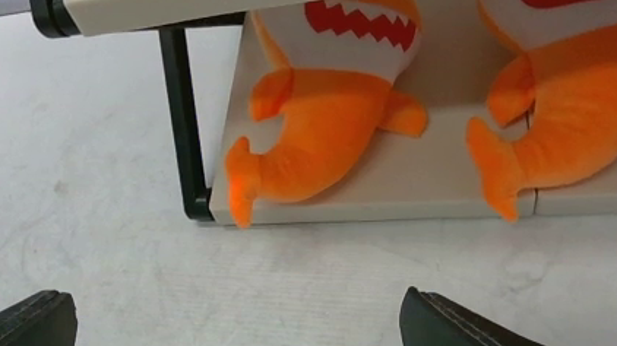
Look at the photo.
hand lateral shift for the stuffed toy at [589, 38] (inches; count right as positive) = +8
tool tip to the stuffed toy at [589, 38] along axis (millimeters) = 224
